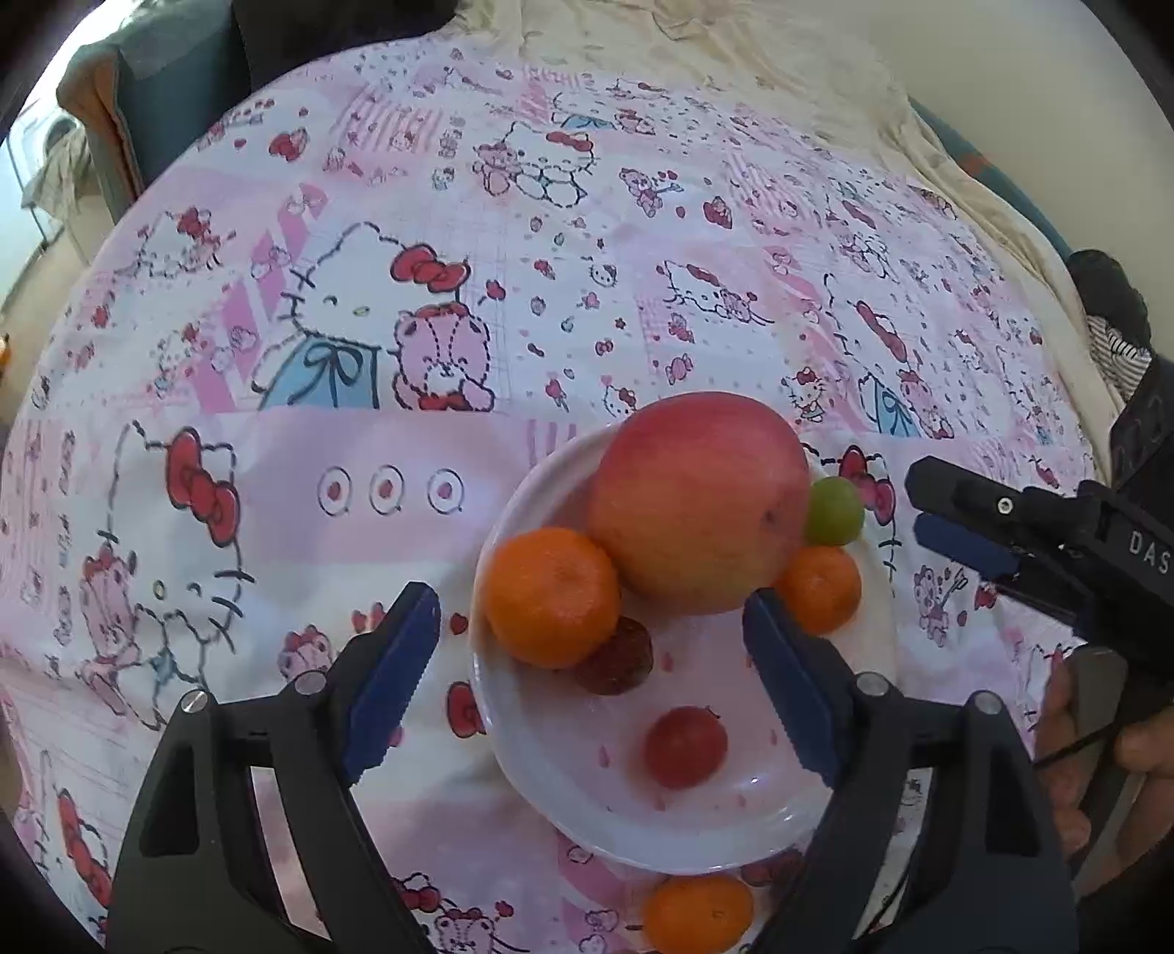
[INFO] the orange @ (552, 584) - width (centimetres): 4.2
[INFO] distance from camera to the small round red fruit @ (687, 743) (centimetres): 14.0
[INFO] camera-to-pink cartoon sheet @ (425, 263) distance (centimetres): 21.0
